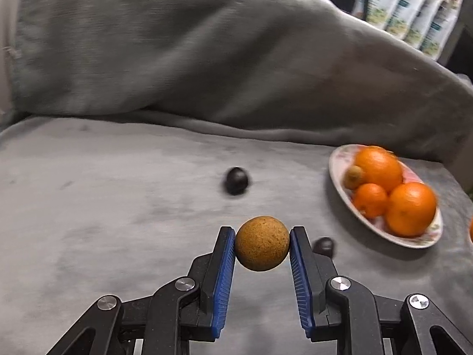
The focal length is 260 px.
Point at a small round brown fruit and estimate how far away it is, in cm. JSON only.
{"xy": [261, 242], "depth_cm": 10.8}
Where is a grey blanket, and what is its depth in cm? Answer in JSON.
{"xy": [191, 35], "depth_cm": 25.0}
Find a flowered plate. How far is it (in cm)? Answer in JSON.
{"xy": [342, 158], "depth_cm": 33.7}
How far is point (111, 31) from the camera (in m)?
0.23
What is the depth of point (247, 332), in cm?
16.4
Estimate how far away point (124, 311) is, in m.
0.07
